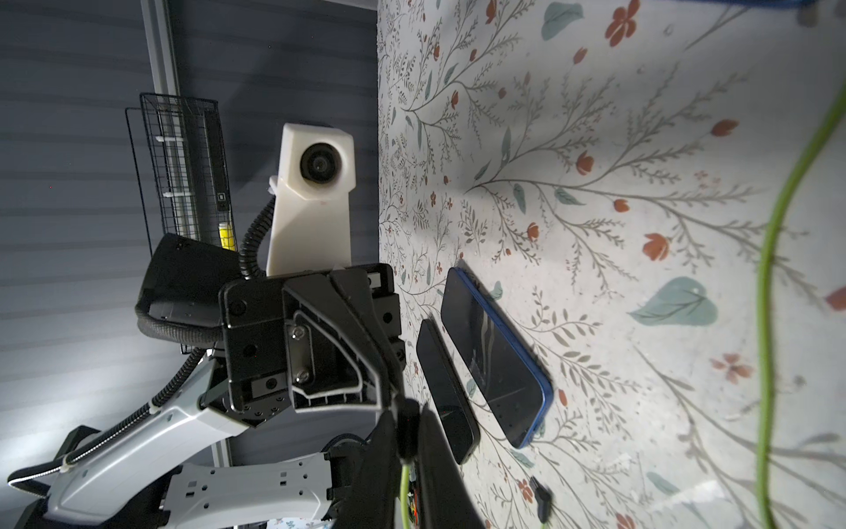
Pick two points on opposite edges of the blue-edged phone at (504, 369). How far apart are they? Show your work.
Real size ≈ 14.5 cm
Edge pixels: (448, 271), (537, 426)
Size in the image = √((537 − 448)² + (426 − 271)²) = 179 px
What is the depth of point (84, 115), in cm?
49.1
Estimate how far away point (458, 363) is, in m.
0.323
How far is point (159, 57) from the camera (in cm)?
49.7
